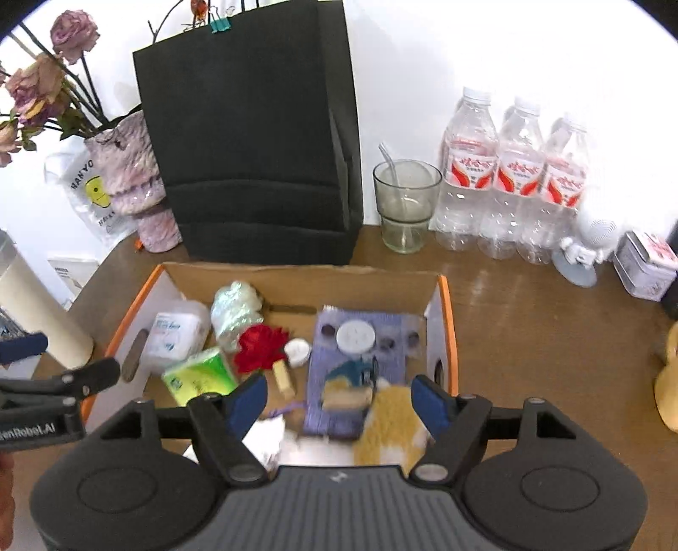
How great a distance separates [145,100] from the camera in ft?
0.882

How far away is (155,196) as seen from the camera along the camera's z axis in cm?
39.3

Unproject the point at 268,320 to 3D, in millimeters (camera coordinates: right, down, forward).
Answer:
(-87, 16, 365)

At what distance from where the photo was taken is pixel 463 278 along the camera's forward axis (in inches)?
15.37

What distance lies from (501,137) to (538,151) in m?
0.050

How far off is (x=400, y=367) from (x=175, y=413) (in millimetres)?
249

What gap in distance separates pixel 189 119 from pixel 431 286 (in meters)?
0.335

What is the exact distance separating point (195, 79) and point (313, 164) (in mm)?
175

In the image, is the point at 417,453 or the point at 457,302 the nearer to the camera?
the point at 417,453

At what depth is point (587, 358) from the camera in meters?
0.296

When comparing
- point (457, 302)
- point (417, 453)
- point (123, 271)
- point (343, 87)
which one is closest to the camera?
point (417, 453)

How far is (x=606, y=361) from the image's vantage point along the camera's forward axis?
0.946ft

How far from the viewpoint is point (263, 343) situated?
12.08 inches

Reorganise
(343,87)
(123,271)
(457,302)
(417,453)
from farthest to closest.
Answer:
1. (123,271)
2. (457,302)
3. (343,87)
4. (417,453)

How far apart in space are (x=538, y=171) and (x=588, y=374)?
0.249 metres

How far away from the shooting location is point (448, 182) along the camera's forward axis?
0.350 m

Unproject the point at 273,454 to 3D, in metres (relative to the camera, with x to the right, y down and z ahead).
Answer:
(-0.058, 0.125, 0.242)

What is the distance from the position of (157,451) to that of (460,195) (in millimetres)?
395

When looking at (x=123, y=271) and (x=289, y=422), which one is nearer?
(x=289, y=422)

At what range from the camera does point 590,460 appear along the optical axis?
4.9 cm

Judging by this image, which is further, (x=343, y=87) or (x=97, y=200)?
(x=97, y=200)

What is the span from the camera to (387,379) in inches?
11.62

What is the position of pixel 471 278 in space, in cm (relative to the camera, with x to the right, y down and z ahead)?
(17.1, -3.7, 39.1)
